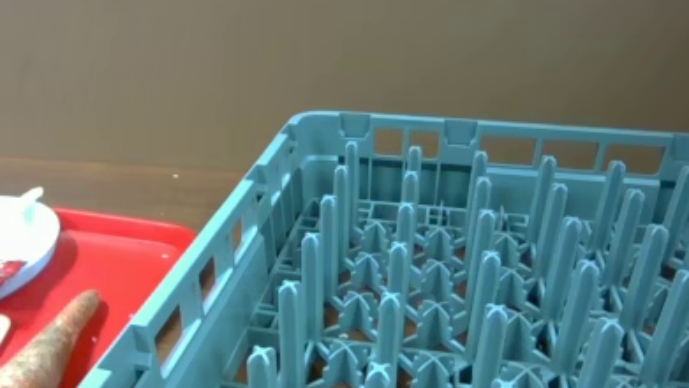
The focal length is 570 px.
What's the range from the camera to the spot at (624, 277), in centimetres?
44.6 centimetres or so.
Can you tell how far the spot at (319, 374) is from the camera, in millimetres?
352 millimetres, roughly.
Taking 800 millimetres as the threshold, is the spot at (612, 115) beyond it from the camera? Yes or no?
No.
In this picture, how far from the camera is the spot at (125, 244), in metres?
Approximately 0.500 metres.
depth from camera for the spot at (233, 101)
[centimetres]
62.3 centimetres.
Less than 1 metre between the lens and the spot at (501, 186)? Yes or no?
Yes.
